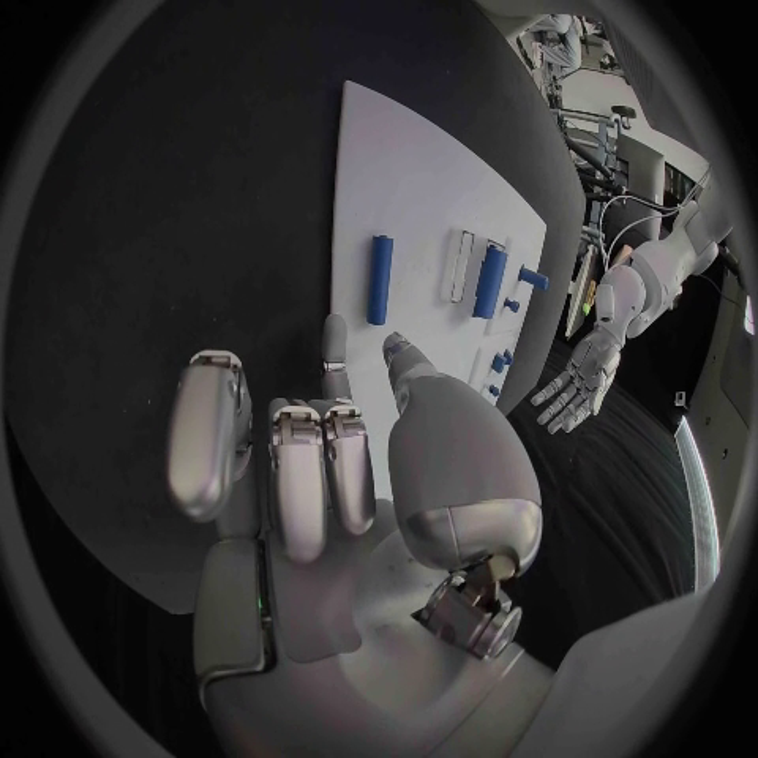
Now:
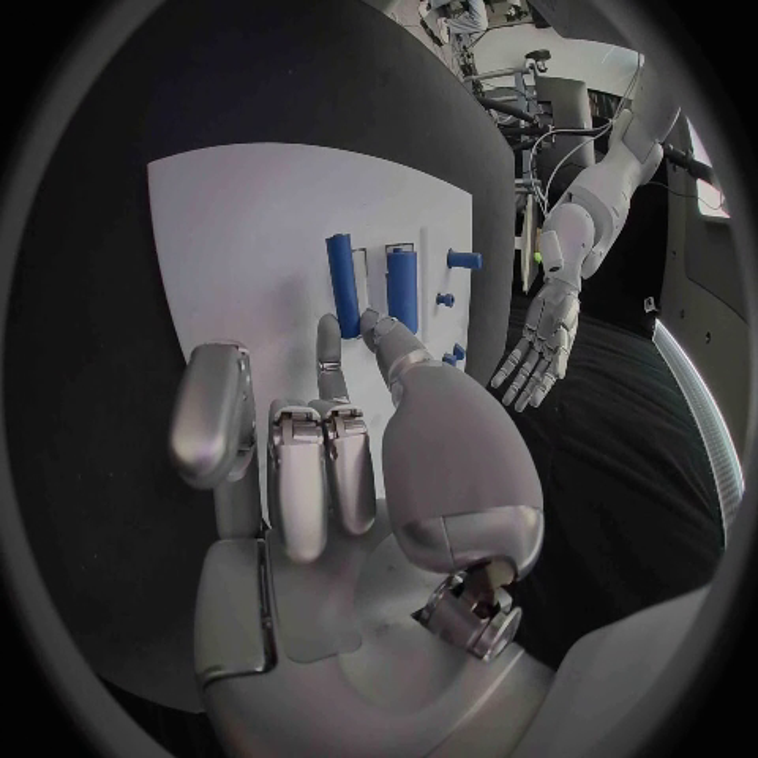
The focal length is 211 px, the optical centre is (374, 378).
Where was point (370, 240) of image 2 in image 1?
[477, 230]
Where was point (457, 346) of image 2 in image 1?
[507, 352]
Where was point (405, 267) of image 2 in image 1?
[496, 263]
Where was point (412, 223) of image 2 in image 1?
[503, 231]
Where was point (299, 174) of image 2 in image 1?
[442, 155]
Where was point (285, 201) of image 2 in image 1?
[429, 170]
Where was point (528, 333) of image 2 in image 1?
[570, 368]
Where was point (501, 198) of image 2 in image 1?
[567, 237]
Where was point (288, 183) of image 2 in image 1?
[434, 158]
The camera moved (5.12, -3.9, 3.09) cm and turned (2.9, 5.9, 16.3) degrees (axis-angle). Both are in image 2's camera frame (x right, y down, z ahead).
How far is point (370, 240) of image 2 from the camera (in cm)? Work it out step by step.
In image 1: (477, 230)
Lens distortion: too large to triangulate
Depth ≈ 17.1 cm
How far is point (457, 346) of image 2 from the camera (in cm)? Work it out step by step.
In image 1: (507, 352)
Lens distortion: too large to triangulate
Depth ≈ 32.6 cm
